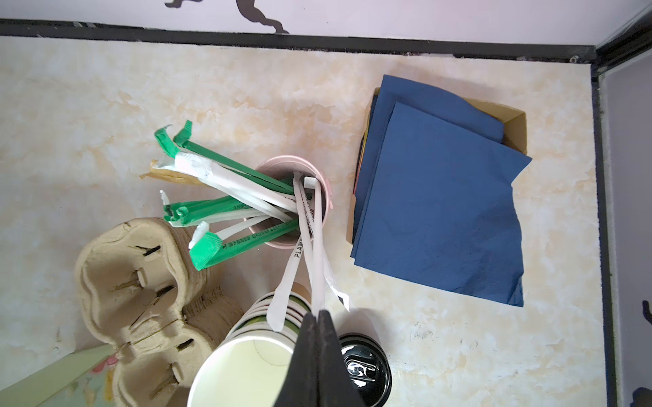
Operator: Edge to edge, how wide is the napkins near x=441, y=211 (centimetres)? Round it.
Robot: ~22cm.
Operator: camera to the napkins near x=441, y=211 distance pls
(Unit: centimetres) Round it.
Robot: ~29cm.
